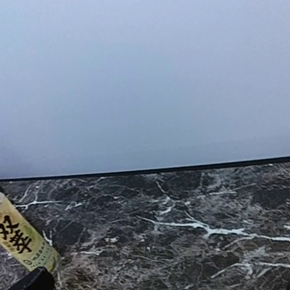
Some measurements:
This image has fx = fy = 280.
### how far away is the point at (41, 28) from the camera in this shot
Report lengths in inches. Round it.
19in.

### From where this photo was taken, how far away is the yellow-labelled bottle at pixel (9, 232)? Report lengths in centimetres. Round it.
Roughly 38cm from the viewpoint.

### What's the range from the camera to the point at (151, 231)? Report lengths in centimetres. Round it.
45cm or so.

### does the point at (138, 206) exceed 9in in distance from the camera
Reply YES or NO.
YES.

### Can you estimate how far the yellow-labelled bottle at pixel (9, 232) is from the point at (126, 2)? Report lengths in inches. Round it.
~16in

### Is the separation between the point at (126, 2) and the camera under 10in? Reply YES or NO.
NO.

